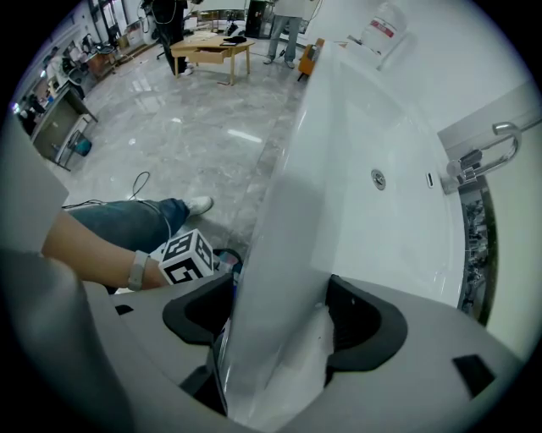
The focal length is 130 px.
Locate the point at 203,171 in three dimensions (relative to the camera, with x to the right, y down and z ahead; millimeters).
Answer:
(-518, -322, 818)

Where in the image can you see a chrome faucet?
(486, 156)

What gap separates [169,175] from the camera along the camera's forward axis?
760 mm

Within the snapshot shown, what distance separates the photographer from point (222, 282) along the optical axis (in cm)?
6.9

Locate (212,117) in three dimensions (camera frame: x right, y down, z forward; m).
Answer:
(-0.562, -0.865, 0.893)

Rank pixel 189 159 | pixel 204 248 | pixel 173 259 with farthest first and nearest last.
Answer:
1. pixel 189 159
2. pixel 204 248
3. pixel 173 259

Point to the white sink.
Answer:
(382, 195)

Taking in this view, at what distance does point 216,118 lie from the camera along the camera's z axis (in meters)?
0.899

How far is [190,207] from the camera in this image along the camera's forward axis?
0.708m

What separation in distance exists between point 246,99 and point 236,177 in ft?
2.960

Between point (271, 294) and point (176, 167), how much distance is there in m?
1.102

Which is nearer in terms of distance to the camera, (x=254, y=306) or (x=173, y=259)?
(x=254, y=306)

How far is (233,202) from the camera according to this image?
833 millimetres

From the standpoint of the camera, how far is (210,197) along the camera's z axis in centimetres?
79.2

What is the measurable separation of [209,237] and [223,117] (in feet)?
3.312

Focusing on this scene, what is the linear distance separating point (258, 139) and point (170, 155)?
71.6cm

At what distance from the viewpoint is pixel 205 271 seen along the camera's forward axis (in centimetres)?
16.2

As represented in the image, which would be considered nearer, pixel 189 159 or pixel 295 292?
pixel 295 292

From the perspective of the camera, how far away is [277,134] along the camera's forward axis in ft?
3.233
